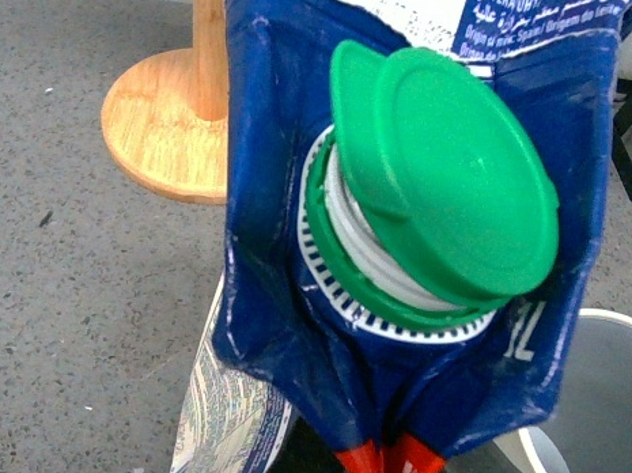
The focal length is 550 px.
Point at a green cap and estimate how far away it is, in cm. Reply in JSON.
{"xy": [451, 186], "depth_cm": 5.7}
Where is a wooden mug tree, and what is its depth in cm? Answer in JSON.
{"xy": [165, 109], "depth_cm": 33.3}
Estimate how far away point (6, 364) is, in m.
0.238
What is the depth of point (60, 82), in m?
0.348
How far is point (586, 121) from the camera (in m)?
0.067
